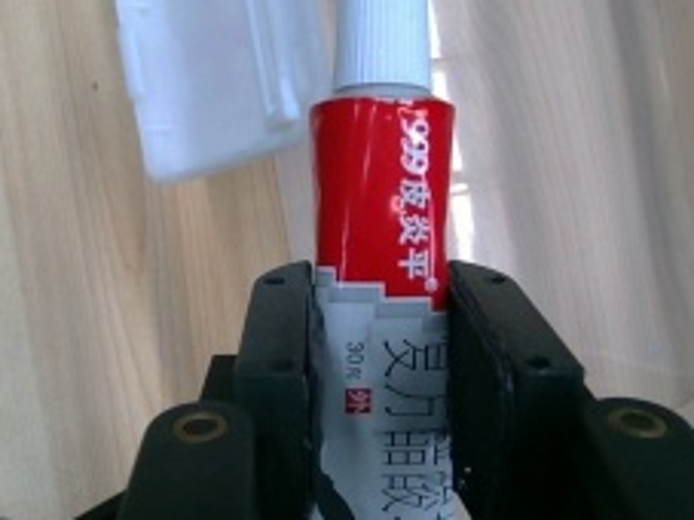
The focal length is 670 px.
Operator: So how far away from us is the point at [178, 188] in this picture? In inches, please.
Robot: 9.4 inches
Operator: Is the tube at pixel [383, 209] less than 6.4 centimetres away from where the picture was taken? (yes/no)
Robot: No
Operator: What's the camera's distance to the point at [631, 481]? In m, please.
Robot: 0.063 metres
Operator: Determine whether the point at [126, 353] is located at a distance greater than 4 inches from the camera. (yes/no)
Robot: Yes
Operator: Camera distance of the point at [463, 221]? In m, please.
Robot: 0.265 metres
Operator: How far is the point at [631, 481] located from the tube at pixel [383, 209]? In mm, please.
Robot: 46 millimetres
